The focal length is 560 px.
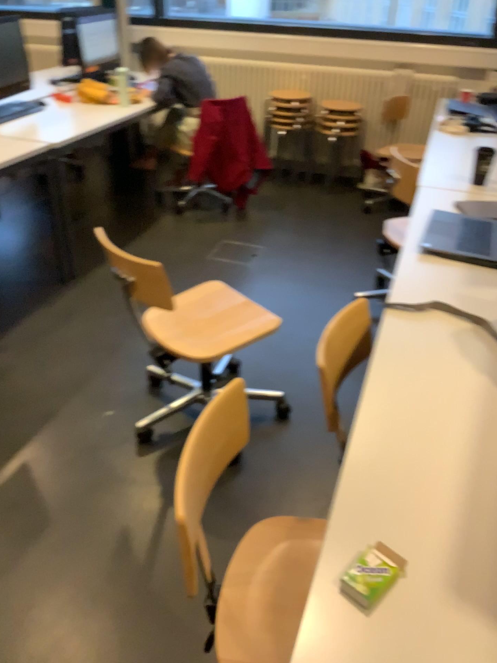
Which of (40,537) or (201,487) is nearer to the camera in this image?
(201,487)

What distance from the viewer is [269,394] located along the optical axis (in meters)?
1.80

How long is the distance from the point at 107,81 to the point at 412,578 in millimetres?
3593

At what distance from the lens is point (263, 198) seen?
4.32 meters

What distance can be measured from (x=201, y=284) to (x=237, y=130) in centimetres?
203

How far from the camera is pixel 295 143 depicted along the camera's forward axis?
472 centimetres

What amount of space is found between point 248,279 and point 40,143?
1267 mm

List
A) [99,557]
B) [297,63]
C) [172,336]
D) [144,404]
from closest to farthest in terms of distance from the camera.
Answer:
1. [99,557]
2. [172,336]
3. [144,404]
4. [297,63]

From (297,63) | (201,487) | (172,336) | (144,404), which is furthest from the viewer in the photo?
(297,63)

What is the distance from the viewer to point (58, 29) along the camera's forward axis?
13.1 feet

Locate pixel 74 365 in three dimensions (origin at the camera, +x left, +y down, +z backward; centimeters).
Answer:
(75, 15, -241)

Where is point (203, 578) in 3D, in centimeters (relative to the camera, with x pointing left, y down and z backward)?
(11, 59, -135)

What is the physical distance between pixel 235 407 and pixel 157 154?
10.8 ft

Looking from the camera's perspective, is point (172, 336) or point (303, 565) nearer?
point (303, 565)

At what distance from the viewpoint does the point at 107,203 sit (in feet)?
13.2

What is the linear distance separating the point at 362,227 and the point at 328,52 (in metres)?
1.55

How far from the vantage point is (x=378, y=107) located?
4421 mm

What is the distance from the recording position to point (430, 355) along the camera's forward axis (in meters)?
1.27

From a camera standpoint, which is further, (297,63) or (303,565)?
(297,63)

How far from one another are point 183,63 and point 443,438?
3445mm

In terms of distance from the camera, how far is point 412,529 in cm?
85

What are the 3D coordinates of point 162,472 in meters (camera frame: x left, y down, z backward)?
(0.29, 0.48, -1.90)

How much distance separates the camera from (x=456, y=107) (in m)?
3.55
